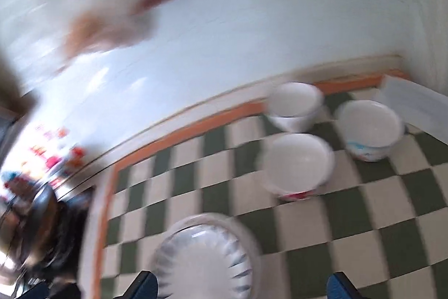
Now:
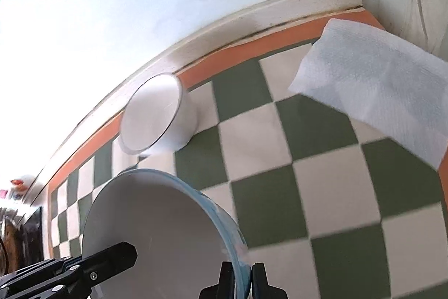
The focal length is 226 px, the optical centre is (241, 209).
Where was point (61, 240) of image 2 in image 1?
[133, 208]
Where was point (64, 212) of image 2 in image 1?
[146, 182]
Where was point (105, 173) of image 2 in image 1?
[222, 146]
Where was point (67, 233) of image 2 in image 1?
[147, 200]
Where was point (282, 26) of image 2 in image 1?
[359, 77]
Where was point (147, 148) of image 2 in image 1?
[302, 115]
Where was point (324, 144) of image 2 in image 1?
hidden
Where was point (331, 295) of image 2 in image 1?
[418, 204]
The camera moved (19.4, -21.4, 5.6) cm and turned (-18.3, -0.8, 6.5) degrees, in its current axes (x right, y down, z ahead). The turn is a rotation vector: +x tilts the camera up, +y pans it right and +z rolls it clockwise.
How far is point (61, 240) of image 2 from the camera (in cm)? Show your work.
Same point in image 1: (133, 208)
Lens distortion: too large to triangulate
Depth ≈ 44.1 cm
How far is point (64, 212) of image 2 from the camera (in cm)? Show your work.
Same point in image 1: (146, 182)
Lens distortion: too large to triangulate
Depth ≈ 43.8 cm
